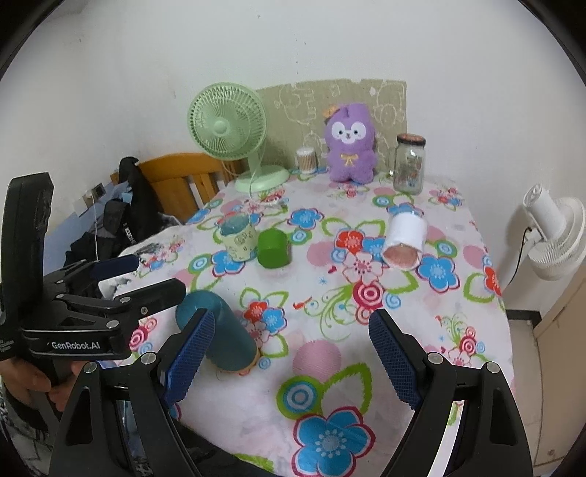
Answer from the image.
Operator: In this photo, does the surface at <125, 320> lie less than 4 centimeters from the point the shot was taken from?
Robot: No
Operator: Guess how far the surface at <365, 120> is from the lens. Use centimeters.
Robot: Roughly 51 centimeters from the viewpoint.
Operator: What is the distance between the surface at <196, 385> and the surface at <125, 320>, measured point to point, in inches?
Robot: I get 8 inches.
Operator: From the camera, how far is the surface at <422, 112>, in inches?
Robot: Looks like 18 inches.
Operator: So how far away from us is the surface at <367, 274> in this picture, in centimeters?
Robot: The camera is 34 centimeters from the surface at <367, 274>.
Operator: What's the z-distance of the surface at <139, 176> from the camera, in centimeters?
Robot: Maybe 86 centimeters.
